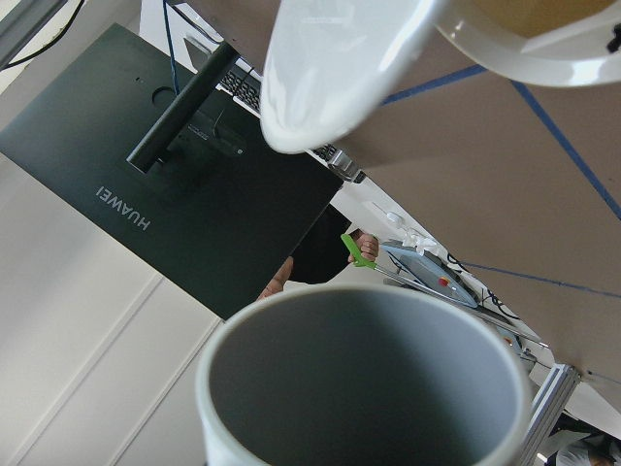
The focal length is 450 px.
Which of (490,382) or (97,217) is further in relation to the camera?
(97,217)

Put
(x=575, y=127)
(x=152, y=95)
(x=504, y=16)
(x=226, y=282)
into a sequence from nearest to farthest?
(x=504, y=16), (x=575, y=127), (x=226, y=282), (x=152, y=95)

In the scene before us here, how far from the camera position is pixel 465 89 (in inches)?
17.42

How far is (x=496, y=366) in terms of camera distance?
126 millimetres

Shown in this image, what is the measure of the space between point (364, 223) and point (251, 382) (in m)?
1.36

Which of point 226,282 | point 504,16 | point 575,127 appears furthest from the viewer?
point 226,282

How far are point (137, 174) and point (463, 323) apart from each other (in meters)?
0.73

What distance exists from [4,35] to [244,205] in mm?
409

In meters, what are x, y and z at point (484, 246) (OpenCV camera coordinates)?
(0.288, 0.024, 0.748)

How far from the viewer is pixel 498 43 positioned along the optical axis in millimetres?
194

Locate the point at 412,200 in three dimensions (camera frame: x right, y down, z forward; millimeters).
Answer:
(173, -53, 769)

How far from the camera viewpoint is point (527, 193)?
0.53 metres

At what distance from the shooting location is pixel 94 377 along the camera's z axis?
7.783 feet

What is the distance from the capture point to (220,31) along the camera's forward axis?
0.67 m

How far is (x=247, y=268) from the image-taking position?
0.76m

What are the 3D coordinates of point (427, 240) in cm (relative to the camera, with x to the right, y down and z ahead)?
(31.3, 2.4, 121.4)

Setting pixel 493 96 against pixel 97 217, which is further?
pixel 97 217

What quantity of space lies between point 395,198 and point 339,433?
2.232 ft

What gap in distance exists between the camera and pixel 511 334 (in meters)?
1.44

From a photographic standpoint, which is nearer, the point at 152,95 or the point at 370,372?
the point at 370,372

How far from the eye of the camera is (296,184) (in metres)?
0.79

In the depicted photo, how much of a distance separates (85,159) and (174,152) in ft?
0.49

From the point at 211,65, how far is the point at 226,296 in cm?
37.6
